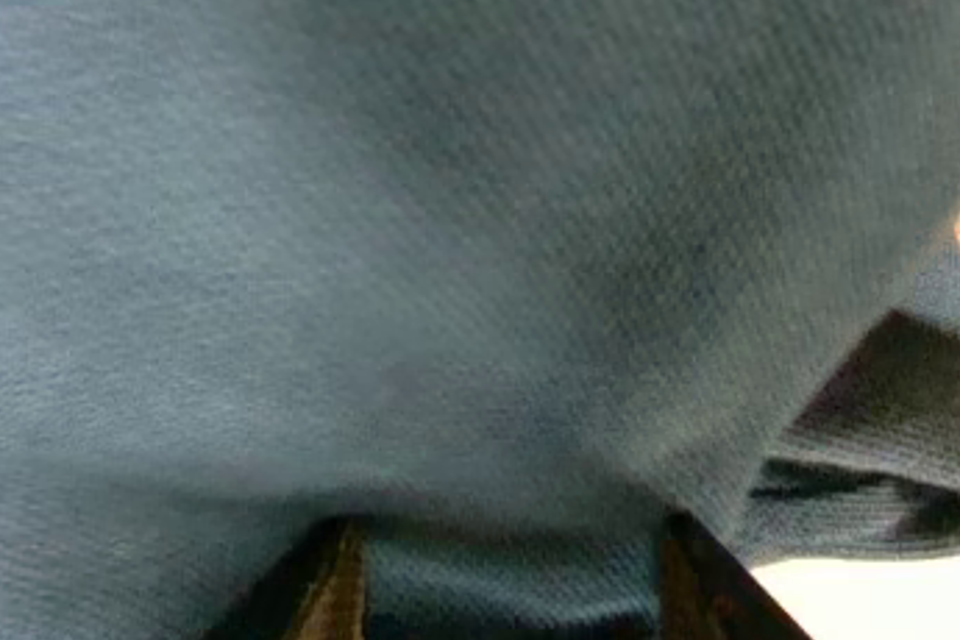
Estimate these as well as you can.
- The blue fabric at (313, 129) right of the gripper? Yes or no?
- no
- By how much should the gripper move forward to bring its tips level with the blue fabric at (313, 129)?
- 0.014m
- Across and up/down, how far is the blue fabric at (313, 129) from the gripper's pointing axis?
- left 0.019m, then up 0.043m
